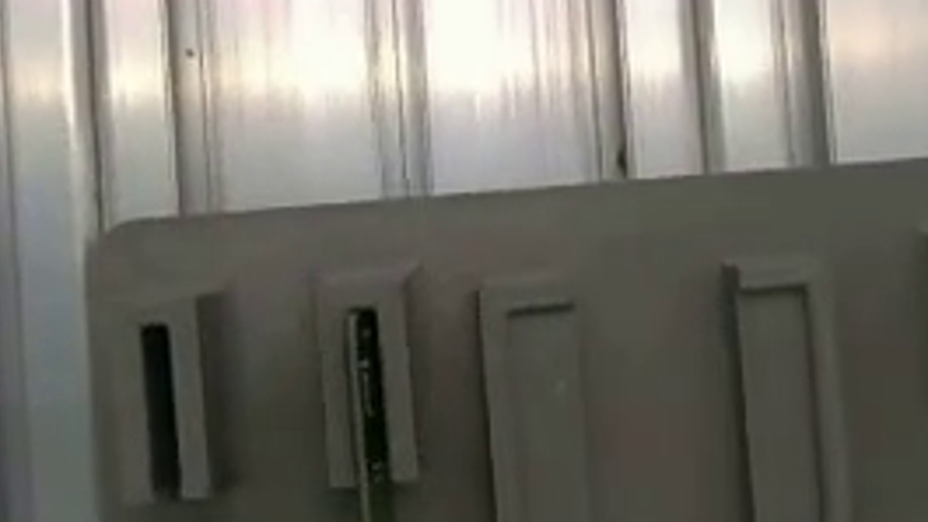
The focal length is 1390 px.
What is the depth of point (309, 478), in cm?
26.1
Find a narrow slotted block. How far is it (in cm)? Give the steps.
Position in the image: (782, 299)
Opposite edges: (742, 423), (840, 414)
Size in pixels = √((840 - 742)² + (423 - 414)²) = 98 px
Physical size ≈ 1.8 cm
Distance = focal length × physical size / size in pixels = 1390 × 1.8 / 98 = 25.5 cm
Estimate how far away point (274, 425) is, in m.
0.261
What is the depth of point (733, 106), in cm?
27.4
